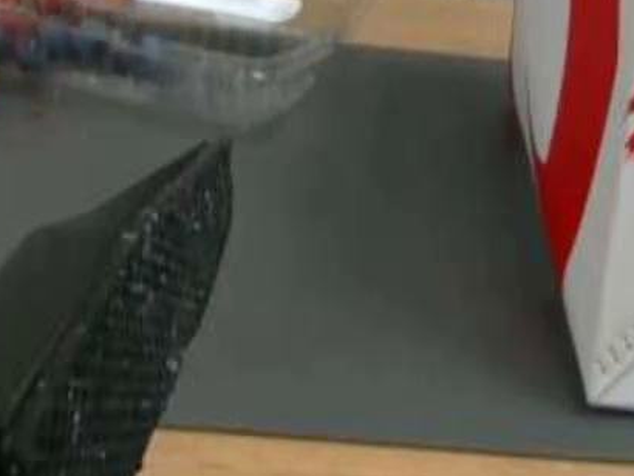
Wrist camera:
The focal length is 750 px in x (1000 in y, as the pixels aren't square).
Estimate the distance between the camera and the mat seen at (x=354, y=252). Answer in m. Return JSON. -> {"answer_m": 0.329}
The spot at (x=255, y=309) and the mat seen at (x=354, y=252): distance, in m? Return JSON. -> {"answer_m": 0.054}
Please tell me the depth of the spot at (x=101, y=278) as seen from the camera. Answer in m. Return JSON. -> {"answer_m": 0.090}
